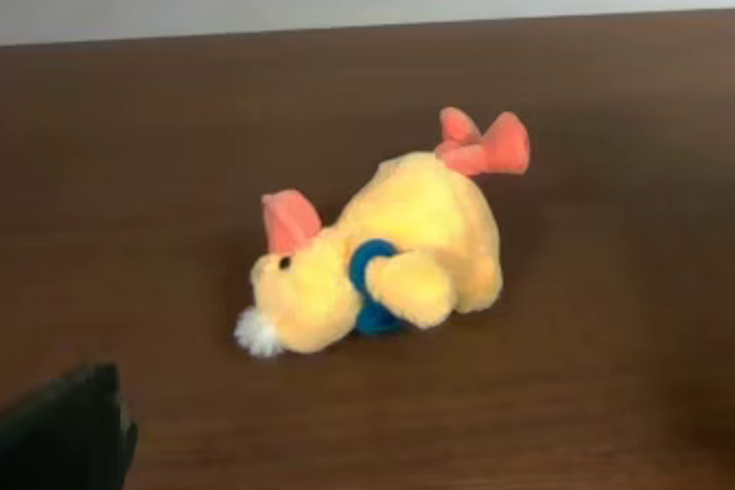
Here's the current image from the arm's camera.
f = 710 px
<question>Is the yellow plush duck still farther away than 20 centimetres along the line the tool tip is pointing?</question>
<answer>no</answer>
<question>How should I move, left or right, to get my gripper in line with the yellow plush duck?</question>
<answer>left</answer>
